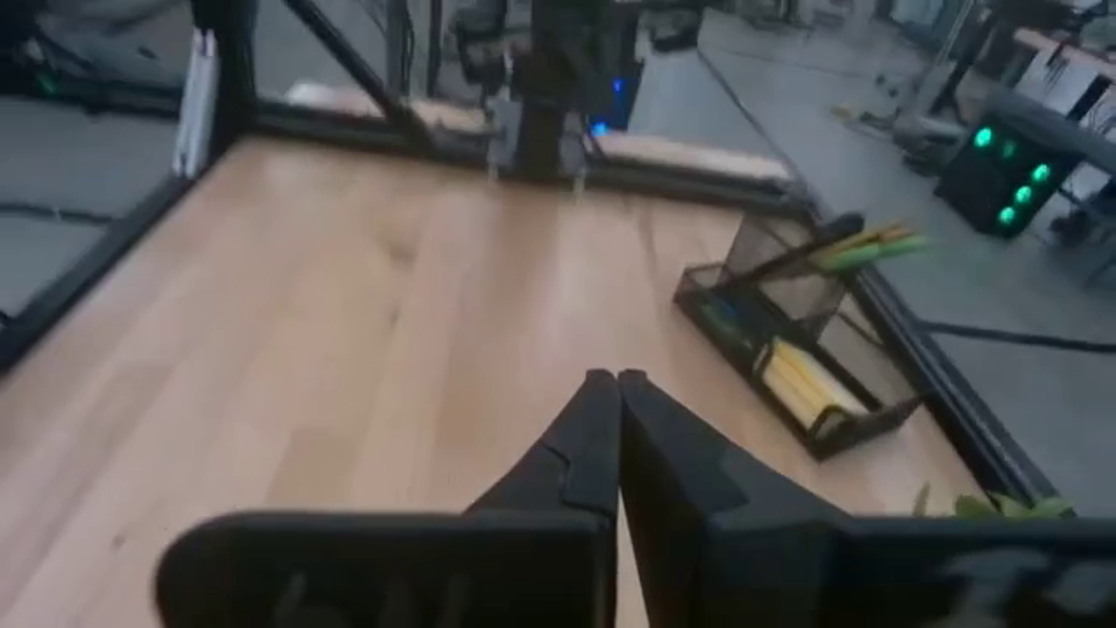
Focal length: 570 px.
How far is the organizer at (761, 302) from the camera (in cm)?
50.8
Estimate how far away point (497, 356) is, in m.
0.47
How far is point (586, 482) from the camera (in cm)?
6.5
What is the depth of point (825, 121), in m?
4.18
